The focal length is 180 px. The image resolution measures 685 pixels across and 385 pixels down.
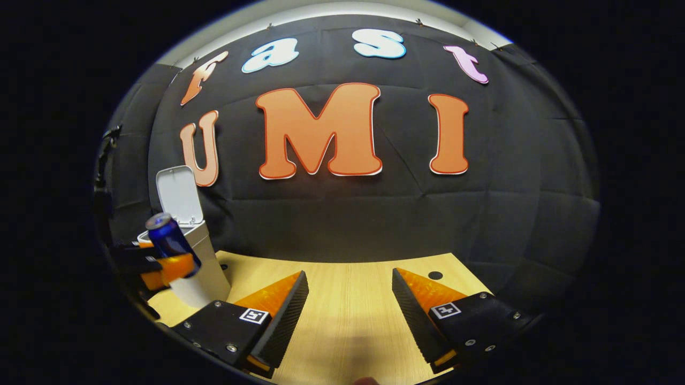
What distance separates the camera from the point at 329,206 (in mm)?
535

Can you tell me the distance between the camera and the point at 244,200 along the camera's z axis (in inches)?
21.36

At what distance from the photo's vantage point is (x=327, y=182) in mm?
509

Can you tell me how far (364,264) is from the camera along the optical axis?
628 millimetres

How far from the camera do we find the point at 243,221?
57.1 centimetres

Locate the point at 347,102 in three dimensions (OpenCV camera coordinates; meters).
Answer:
(0.017, -0.305, 0.420)

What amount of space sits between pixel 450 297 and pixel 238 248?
758 millimetres

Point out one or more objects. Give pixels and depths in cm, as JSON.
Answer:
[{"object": "bin", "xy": [205, 269], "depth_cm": 31.3}]

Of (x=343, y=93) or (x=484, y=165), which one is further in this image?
(x=484, y=165)

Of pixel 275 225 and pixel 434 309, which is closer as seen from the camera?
pixel 434 309

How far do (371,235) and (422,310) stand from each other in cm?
51.0

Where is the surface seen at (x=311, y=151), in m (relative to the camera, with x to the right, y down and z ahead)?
(-0.087, -0.148, 0.471)

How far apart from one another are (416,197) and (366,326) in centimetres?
47.0

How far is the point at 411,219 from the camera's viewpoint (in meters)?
0.552

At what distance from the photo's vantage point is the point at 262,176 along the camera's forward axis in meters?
0.502

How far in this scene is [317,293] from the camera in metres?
0.483

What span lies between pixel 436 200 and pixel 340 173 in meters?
0.344

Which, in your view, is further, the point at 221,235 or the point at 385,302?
the point at 221,235
